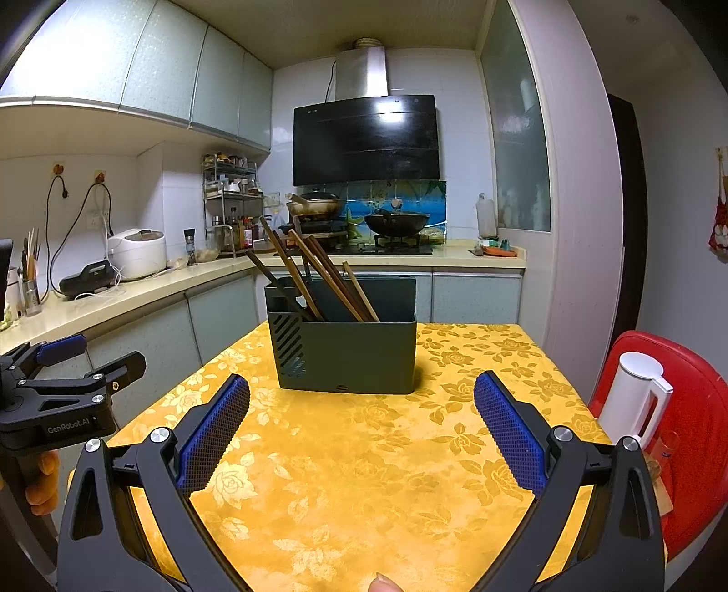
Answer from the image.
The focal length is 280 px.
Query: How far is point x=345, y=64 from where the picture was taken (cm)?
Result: 128.6 cm
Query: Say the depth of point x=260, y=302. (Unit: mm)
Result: 1290 mm
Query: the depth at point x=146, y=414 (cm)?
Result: 30.7 cm
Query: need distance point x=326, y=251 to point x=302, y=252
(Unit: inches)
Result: 39.0 in
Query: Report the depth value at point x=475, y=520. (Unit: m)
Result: 0.177 m
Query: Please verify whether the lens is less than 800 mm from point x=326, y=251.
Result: nope
